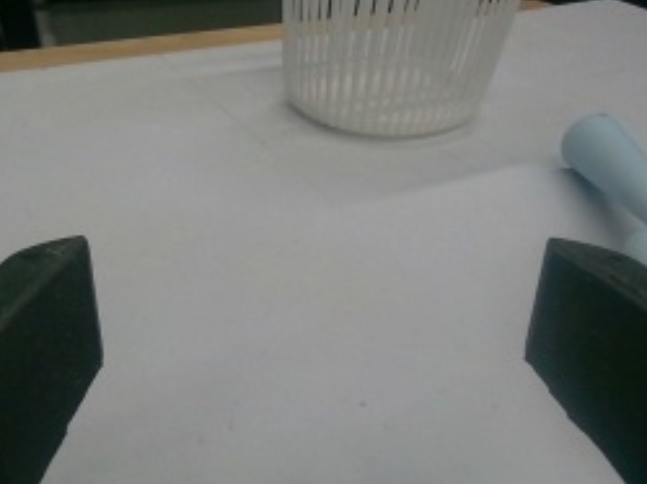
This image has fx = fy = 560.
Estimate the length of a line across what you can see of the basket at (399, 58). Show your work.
Physical span ≈ 12.3 cm
Edge pixels: (283, 66), (495, 66)
Span in pixels = 495 − 283 = 212 px
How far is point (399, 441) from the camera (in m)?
0.169
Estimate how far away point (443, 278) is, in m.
0.231
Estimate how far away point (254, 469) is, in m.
0.158
